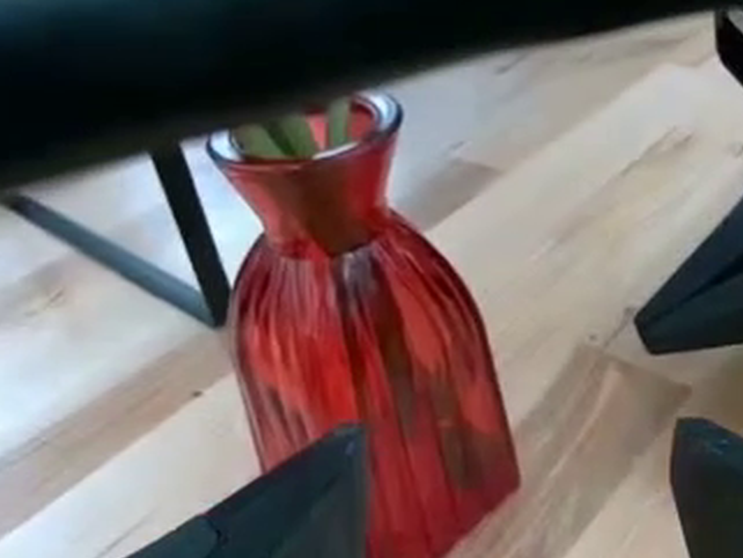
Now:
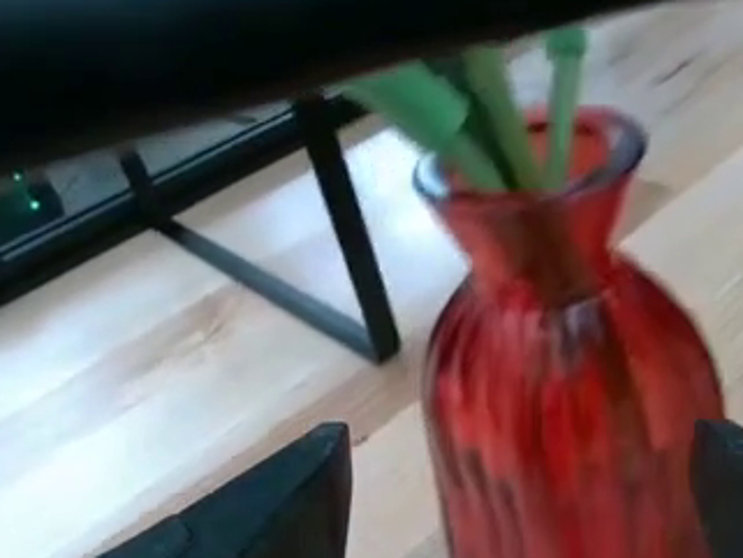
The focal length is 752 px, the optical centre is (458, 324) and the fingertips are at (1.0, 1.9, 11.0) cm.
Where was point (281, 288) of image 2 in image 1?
[123, 257]
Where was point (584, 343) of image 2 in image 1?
[357, 291]
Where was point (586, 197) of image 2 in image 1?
[350, 158]
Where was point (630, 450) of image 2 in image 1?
[400, 387]
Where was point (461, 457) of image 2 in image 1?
[263, 394]
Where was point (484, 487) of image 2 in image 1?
[283, 418]
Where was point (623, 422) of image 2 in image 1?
[392, 360]
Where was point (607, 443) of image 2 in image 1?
[380, 380]
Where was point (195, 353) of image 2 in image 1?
[35, 317]
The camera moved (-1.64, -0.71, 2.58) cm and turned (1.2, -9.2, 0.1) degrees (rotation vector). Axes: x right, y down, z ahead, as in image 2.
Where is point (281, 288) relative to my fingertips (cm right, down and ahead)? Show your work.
Same point in image 1: (123, 257)
Lens distortion: small
With the camera's turn undone = (123, 257) rotated by (-1.2, 9.2, -0.1) degrees = (259, 277)
Shift in x = 259 - 281 = -22 px
Pixels from centre = 259 - 458 = -199 px
Depth = (focal length * move right - pixels from centre * move ahead) / shift = (752 * (-1.64) - (-199) * 2.58) / (-22) = (-1233.28 - (-513.42)) / (-22) = -719.86 / (-22) = 32.7 cm
Right of the camera = (x - centre x) * depth / focal length = (281 - 458) * 32.7 / 752 = -7.7 cm
Down from the camera = (y - centre y) * depth / focal length = (288 - 324) * 32.7 / 752 = -1.6 cm
From the fingertips = (right, down, depth) - fingertips = (-7.7, -1.6, 32.7) - (1.0, 1.9, 11.0) = (-8.7, -3.5, 21.7) cm
Between the fingers? no
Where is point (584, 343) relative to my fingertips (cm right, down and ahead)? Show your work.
Same point in image 1: (357, 291)
Lens distortion: small
With the camera's turn undone = (357, 291) rotated by (-1.2, 9.2, -0.1) degrees = (478, 307)
Shift in x = 478 - 584 = -106 px
Pixels from centre = 478 - 458 = 20 px
Depth = (focal length * move right - pixels from centre * move ahead) / shift = (752 * (-1.64) - 20 * 2.58) / (-106) = (-1233.28 - 51.6) / (-106) = -1284.88 / (-106) = 12.1 cm
Right of the camera = (x - centre x) * depth / focal length = (584 - 458) * 12.1 / 752 = 2.0 cm
Down from the camera = (y - centre y) * depth / focal length = (343 - 324) * 12.1 / 752 = 0.3 cm
From the fingertips = (right, down, depth) - fingertips = (2.0, 0.3, 12.1) - (1.0, 1.9, 11.0) = (1.0, -1.6, 1.1) cm
Between the fingers? no
